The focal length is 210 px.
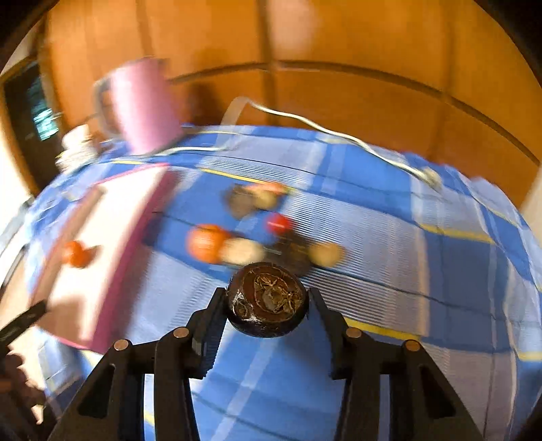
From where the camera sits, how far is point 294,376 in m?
0.133

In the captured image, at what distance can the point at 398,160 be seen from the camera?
32.2 cm

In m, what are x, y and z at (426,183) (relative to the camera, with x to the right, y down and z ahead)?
(0.267, -0.089, 0.264)

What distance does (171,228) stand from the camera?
0.807 feet

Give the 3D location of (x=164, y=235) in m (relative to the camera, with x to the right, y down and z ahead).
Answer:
(-0.127, -0.002, 0.238)

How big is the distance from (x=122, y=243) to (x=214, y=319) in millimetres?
173

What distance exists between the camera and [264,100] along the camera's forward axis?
1.352ft

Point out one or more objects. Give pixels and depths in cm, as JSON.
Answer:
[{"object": "dark brown round fruit", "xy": [268, 300], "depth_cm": 10.4}, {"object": "tray", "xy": [132, 234], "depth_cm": 21.2}, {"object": "small red fruit", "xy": [279, 224], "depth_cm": 21.7}]

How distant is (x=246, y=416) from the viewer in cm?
11.2

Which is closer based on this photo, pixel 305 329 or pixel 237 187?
pixel 305 329

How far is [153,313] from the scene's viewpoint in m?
0.171

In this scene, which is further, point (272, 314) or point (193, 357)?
point (272, 314)

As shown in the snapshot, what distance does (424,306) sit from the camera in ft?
0.510

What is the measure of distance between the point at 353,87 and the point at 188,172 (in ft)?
1.194

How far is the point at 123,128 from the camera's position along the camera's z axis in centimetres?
35.6

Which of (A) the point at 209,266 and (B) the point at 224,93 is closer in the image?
(A) the point at 209,266

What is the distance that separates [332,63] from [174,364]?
0.482m

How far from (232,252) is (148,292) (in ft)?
0.334
